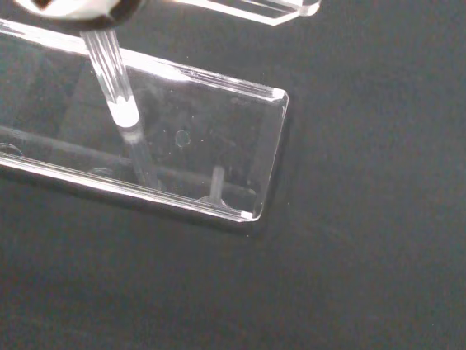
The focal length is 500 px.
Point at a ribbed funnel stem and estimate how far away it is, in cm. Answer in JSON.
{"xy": [108, 70], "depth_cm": 27.7}
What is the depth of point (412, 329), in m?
0.309
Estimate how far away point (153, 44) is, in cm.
35.7
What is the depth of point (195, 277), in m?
0.306
